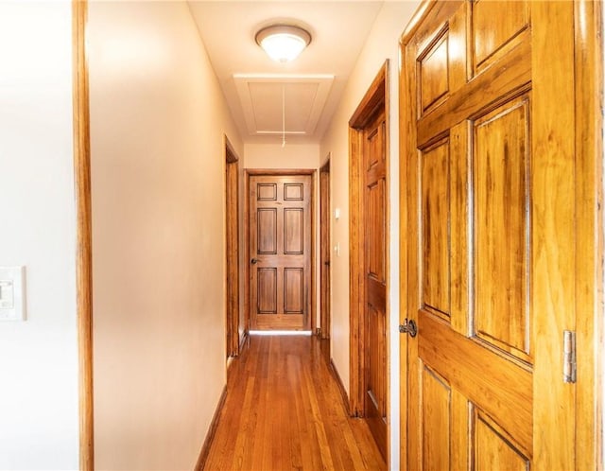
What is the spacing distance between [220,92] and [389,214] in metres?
1.78

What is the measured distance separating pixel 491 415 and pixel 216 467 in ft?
5.33

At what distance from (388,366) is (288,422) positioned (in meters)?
1.11

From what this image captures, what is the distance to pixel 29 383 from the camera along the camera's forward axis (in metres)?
0.80

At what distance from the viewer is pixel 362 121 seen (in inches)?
93.4

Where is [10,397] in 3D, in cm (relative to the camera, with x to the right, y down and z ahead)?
(-66, 37, 80)

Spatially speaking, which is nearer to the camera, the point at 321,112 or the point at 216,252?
the point at 216,252

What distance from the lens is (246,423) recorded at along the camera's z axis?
2385 millimetres

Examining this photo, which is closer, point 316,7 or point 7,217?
point 7,217

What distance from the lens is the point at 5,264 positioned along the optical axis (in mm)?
792

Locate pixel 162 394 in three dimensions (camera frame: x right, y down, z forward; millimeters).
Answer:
(-543, 616, 1360)

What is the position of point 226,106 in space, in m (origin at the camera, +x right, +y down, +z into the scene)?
(-0.65, -1.10, 3.00)

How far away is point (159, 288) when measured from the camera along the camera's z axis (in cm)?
135

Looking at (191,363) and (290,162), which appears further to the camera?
(290,162)

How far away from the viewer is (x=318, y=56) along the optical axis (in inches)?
90.1

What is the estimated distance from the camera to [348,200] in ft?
8.61

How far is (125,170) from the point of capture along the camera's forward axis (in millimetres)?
1061

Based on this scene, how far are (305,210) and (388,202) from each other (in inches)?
115

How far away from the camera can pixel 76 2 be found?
0.81m

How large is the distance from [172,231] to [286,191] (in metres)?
3.11

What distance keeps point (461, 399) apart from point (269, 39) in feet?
6.31

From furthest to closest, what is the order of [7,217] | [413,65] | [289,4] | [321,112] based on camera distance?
1. [321,112]
2. [289,4]
3. [413,65]
4. [7,217]

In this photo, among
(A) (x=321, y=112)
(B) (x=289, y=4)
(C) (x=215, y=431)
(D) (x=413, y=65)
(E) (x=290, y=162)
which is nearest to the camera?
(D) (x=413, y=65)
